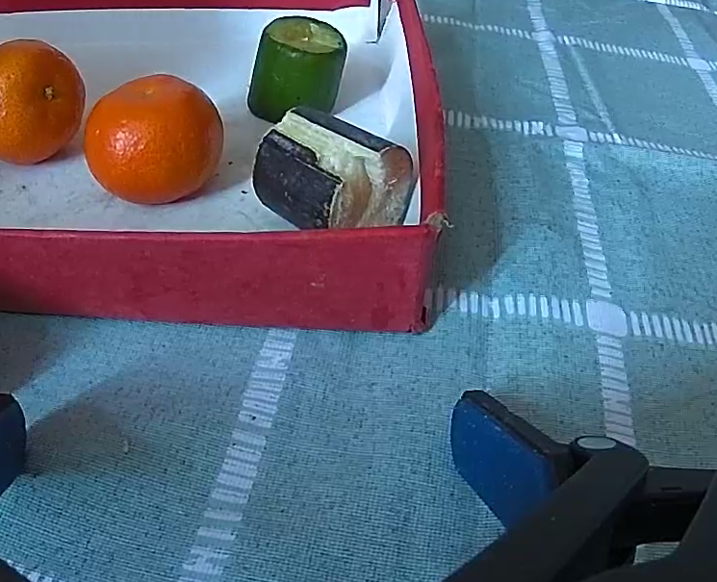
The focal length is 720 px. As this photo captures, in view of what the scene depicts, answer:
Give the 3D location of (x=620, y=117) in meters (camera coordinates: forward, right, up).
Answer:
(0.292, 0.115, 0.072)

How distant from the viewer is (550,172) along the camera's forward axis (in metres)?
0.253

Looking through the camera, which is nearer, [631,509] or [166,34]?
[631,509]

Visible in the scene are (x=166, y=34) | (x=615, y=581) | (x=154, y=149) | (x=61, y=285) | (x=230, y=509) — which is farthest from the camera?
(x=166, y=34)

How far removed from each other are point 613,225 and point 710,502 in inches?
6.52

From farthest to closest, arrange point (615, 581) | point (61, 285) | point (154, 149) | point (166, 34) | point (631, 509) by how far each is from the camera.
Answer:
point (166, 34) > point (154, 149) > point (61, 285) > point (631, 509) > point (615, 581)

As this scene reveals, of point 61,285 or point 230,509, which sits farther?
point 61,285

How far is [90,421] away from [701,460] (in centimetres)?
14.9

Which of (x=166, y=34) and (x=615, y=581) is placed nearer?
(x=615, y=581)

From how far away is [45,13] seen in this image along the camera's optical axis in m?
0.300

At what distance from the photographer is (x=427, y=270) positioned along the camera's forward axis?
174 millimetres

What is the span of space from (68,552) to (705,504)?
0.389 feet

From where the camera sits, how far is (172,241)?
16.1 centimetres

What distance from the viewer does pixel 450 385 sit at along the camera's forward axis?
0.178 m

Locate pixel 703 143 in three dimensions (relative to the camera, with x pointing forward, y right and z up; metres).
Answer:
(0.282, 0.151, 0.059)

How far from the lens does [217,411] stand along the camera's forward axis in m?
0.166

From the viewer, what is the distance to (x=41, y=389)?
0.542ft

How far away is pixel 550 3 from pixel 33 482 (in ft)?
1.240

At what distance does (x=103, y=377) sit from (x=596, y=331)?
5.19 inches

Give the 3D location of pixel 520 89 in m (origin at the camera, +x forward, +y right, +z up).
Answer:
(0.303, 0.073, 0.086)

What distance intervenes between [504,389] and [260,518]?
0.225 feet

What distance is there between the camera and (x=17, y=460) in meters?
0.129

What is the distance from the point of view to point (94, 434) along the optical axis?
156 millimetres
